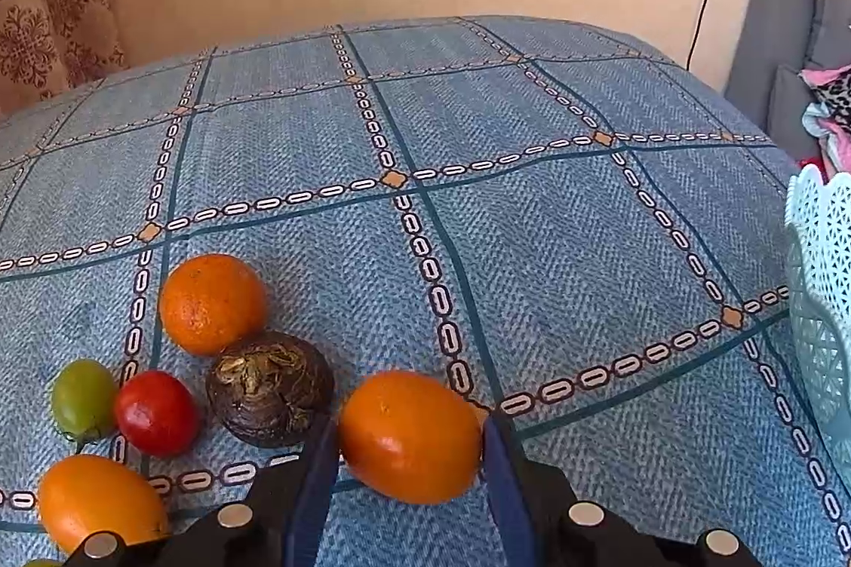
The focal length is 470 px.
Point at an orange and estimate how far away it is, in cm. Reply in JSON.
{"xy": [408, 435], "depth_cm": 11.2}
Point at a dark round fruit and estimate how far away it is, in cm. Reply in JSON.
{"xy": [265, 384], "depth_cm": 13.4}
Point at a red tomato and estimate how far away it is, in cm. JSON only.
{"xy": [157, 415], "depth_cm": 12.8}
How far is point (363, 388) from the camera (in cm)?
12.3
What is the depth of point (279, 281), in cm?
18.8
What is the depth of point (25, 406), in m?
0.140
